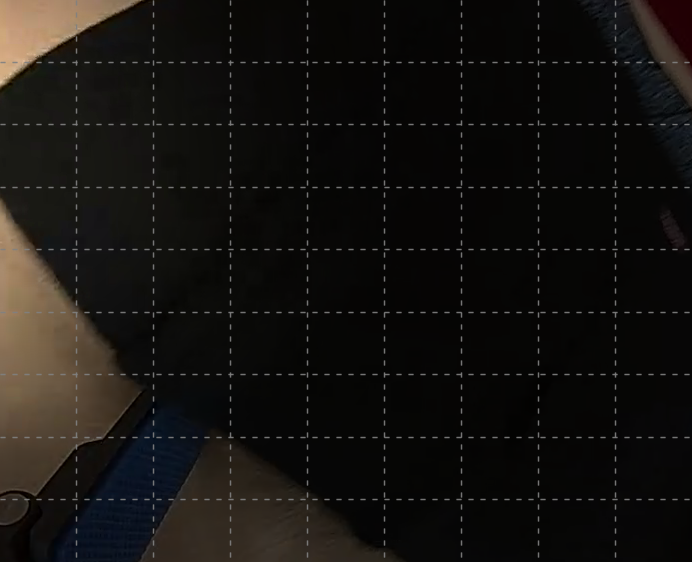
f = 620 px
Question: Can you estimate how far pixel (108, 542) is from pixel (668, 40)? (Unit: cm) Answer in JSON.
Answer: {"estimate_cm": 33.0}

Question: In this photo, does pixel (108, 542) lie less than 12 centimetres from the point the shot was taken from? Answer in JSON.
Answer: {"estimate": true}

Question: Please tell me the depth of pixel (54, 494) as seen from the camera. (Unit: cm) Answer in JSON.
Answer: {"estimate_cm": 8.4}

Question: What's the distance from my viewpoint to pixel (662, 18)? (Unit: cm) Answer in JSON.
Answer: {"estimate_cm": 27.3}

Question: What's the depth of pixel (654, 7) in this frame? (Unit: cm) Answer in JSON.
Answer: {"estimate_cm": 27.1}

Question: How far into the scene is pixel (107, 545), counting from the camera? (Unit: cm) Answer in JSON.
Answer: {"estimate_cm": 8.5}

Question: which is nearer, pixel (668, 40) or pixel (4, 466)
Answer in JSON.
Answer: {"estimate": "pixel (4, 466)"}

